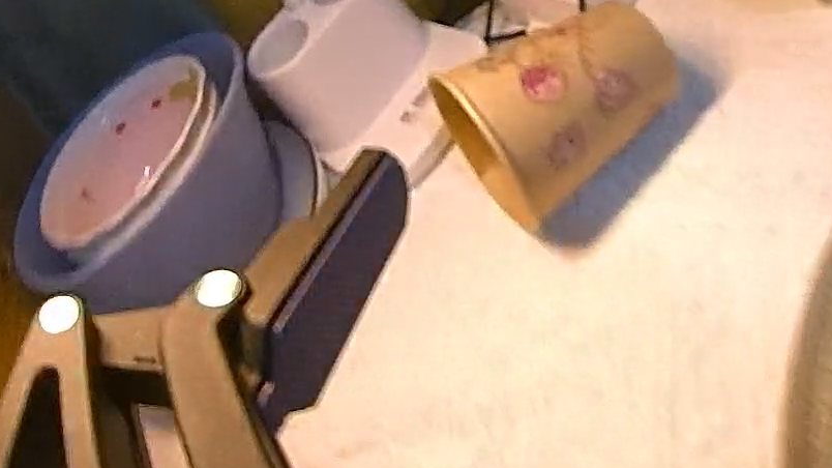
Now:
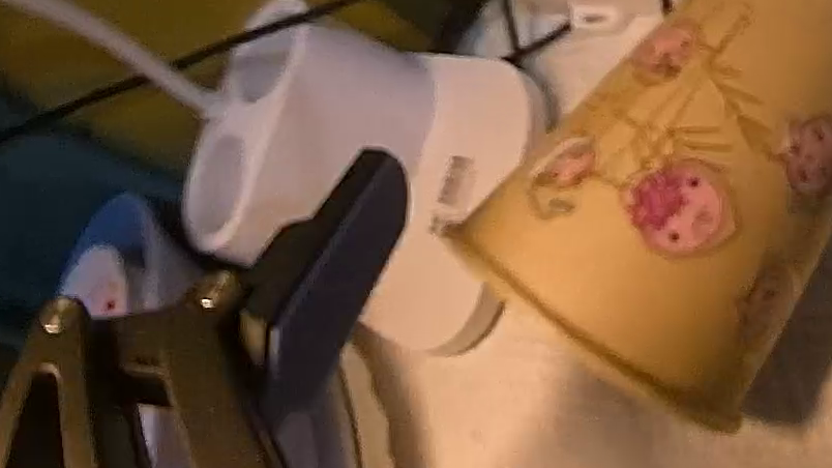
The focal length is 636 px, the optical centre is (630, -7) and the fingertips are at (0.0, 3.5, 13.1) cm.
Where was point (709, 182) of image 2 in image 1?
[559, 76]
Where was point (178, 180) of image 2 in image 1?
[250, 38]
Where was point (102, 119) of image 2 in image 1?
out of view
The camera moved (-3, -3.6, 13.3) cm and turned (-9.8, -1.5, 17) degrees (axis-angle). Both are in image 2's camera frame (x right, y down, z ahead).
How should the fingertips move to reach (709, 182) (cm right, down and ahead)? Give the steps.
In image 1: (559, 76)
Lens distortion: small
With the camera's turn undone = (559, 76) rotated by (9.8, 1.5, -17) degrees = (587, -17)
Parallax in y = -17 - 182 = -199 px
Pixels from centre = -17 - (-7) = -10 px
Depth = (focal length · move down - pixels from centre · move ahead) / parallax = (636 · (-3.6) - (-10) · 13.3) / (-199) = (-2289.6 - (-133)) / (-199) = -2156.6 / (-199) = 10.8 cm
Right of the camera ≈ 1.4 cm
Down from the camera ≈ 3.4 cm
From the fingertips = (right, down, depth) - fingertips = (1.4, 3.4, 10.8) - (0.0, 3.5, 13.1) = (1.4, -0.1, -2.3) cm
Is that point where the fingertips would close? yes
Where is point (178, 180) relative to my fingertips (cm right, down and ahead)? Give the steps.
In image 1: (250, 38)
Lens distortion: too large to triangulate
Depth ≈ 19.1 cm
Right of the camera ≈ -17.4 cm
Down from the camera ≈ 7.2 cm
From the fingertips = (right, down, depth) - fingertips = (-17.4, 7.2, 19.1) - (0.0, 3.5, 13.1) = (-17.4, 3.7, 6.0) cm
Is that point where the fingertips would close? no
